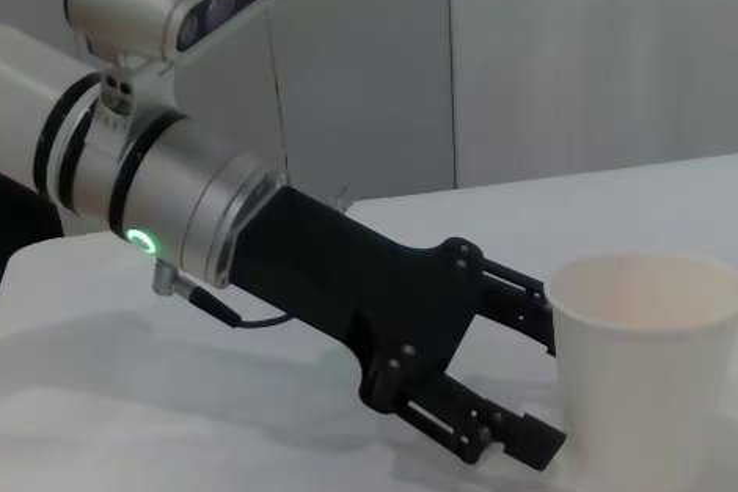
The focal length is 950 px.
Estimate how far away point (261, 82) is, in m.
1.699
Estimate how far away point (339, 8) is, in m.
1.655
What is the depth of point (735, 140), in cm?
106.9
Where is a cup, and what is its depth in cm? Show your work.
Location: (630, 400)
Edge pixels: (562, 388), (726, 367)
Apparent size = √((726 − 562)² + (388 − 367)²) = 165 px
Actual size ≈ 5.9 cm
Depth = focal length × actual size ÷ apparent size = 950 × 5.9 ÷ 165 = 34.0 cm
